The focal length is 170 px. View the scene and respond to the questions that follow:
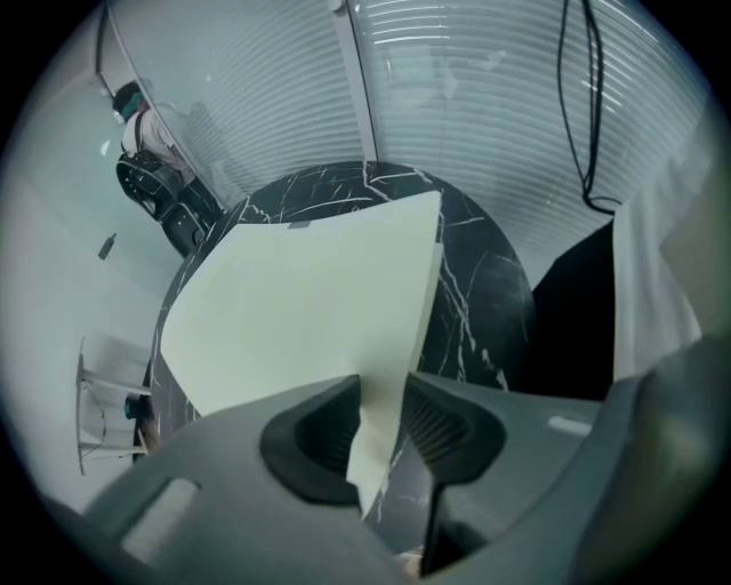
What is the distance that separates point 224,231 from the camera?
36.3cm

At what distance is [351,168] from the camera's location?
0.356m

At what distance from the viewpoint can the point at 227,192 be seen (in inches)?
28.63

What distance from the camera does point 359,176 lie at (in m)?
0.335
